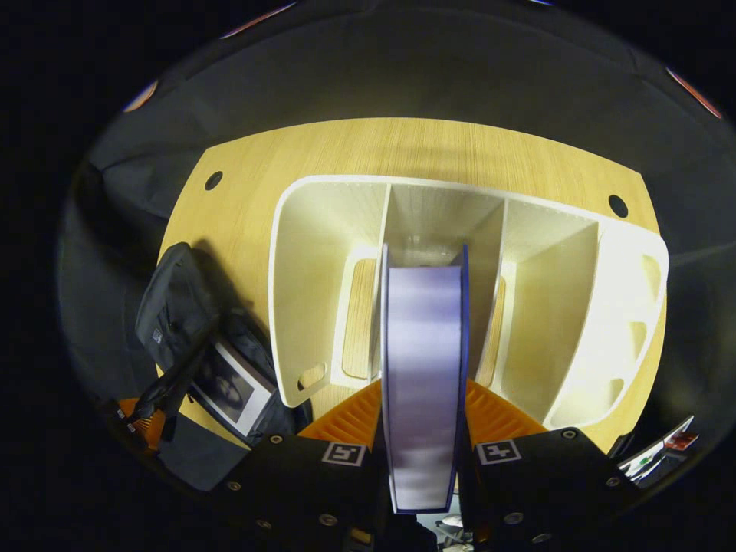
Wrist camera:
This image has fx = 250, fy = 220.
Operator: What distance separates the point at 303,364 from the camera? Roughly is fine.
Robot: 24cm or so.
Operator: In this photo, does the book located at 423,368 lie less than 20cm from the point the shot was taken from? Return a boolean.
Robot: true
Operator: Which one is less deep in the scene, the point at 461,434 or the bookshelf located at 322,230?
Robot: the point at 461,434
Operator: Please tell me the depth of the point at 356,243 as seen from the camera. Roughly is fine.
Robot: I'd estimate 31cm.
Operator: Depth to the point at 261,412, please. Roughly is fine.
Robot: Depth: 29cm.
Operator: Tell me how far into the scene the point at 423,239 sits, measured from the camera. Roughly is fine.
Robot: Its depth is about 26cm.
